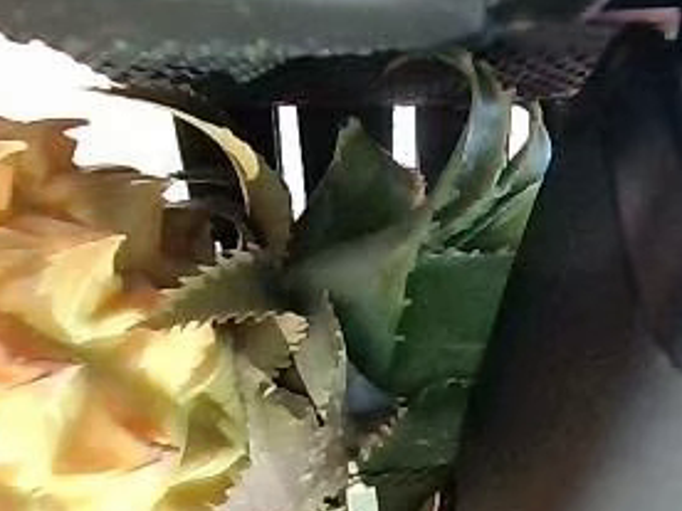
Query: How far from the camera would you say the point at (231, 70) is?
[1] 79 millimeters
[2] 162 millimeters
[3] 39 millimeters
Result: [1]
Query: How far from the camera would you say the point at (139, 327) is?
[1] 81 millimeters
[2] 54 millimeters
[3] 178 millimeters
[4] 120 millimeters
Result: [1]
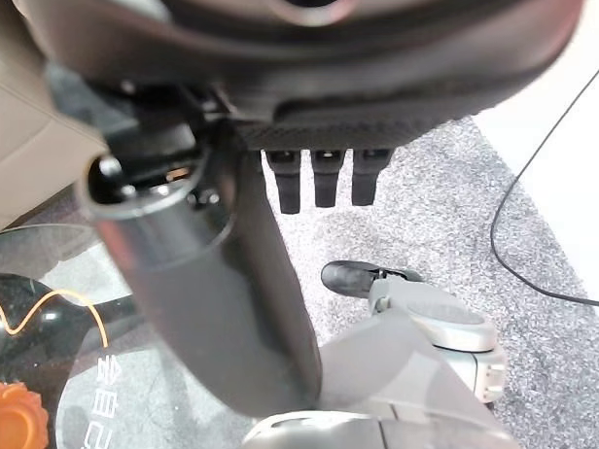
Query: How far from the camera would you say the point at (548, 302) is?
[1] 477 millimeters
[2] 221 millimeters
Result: [1]
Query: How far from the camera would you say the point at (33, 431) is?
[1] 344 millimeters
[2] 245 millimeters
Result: [2]
